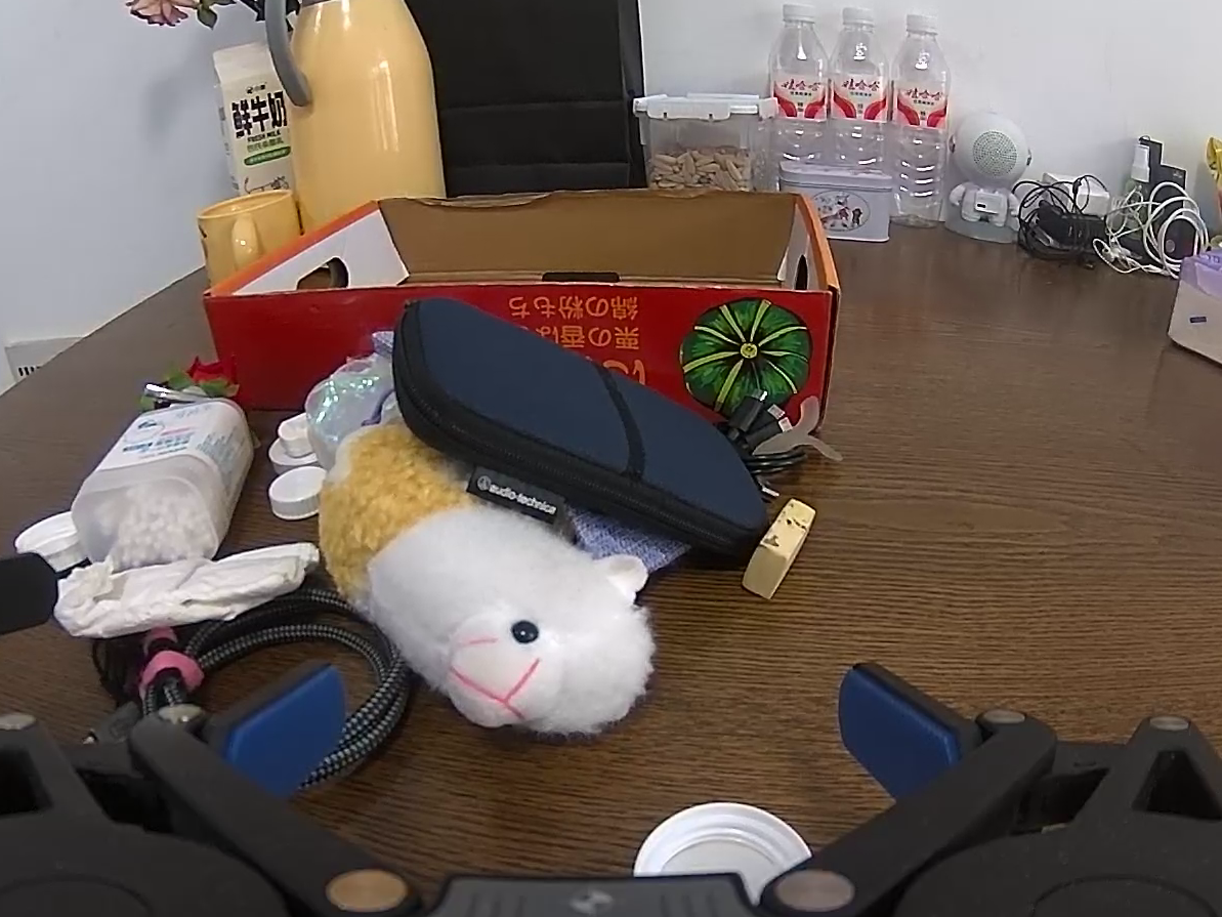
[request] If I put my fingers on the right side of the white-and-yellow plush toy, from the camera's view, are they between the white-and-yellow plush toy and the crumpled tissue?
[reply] no
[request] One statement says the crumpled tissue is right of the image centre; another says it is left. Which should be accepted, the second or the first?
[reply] the second
